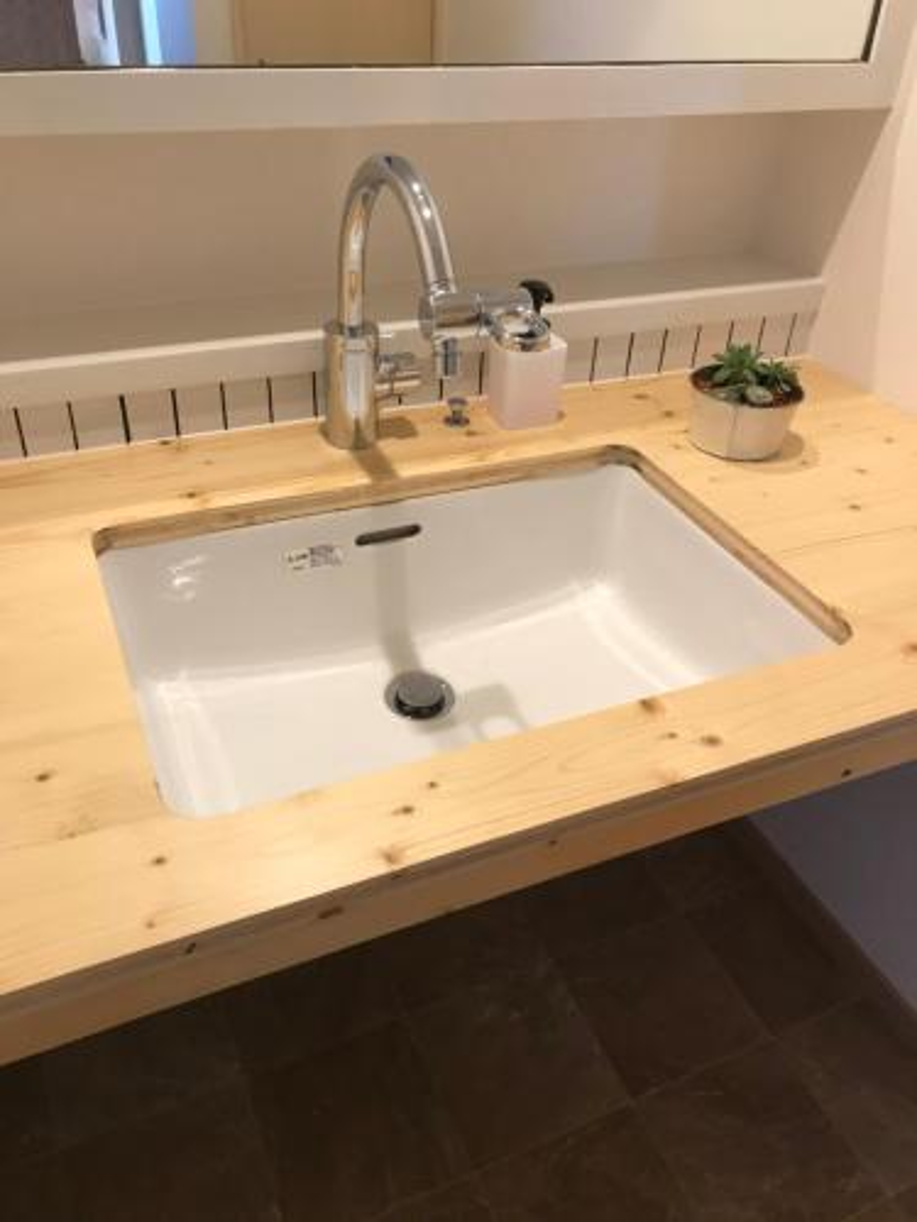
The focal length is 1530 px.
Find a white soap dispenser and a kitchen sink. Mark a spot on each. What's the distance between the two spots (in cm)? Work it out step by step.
White soap dispenser: pixel (524, 365), depth ≈ 144.0 cm
Kitchen sink: pixel (431, 626), depth ≈ 144.5 cm
Gap in the image plane ≈ 26.1 cm
Depth gap = 144.5 - 144.0 = 0.5 cm
Distance = √(gap in the image plane² + depth gap²) = √(26.1² + 0.5²) = 26.1 cm
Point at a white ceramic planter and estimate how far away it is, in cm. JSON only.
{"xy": [739, 428], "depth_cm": 142.9}
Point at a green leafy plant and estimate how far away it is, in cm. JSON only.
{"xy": [749, 377], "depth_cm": 143.3}
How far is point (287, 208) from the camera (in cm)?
143.6
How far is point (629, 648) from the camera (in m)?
1.426
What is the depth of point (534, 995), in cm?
175.9
